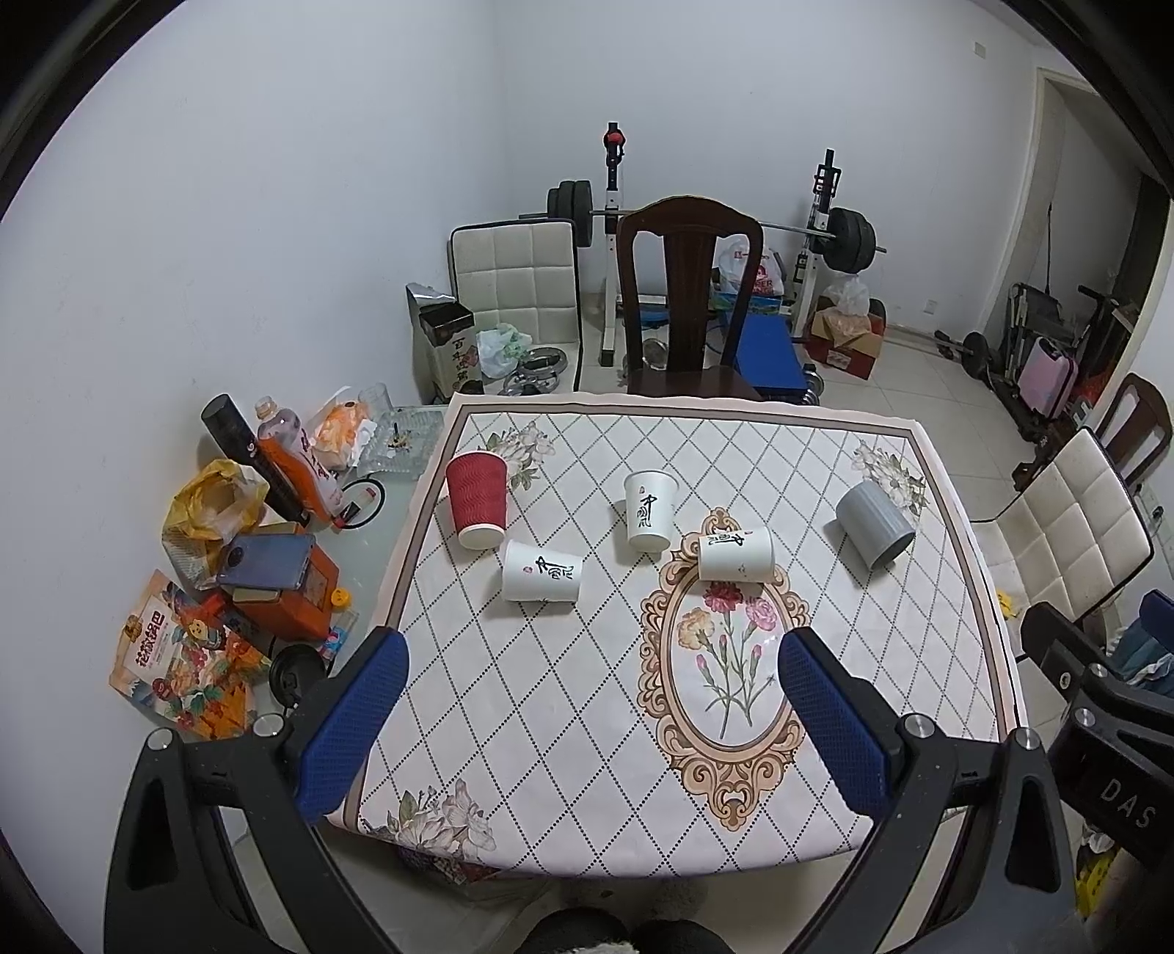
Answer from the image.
Moving the diamond-pattern cloth at (519,710) toward the red cup at (475,475): up or down, as seen in the picture?
(A) down (B) up
=> (B)
In this photo, which way must the diamond-pattern cloth at (519,710) travel vertically to reach the grey cup at (870,518): up or down?
(A) up (B) down
=> (A)
Is the red cup at (475,475) too wide to fit between gripper fingers that open to 3 cm?
(A) No (B) Yes
=> (B)
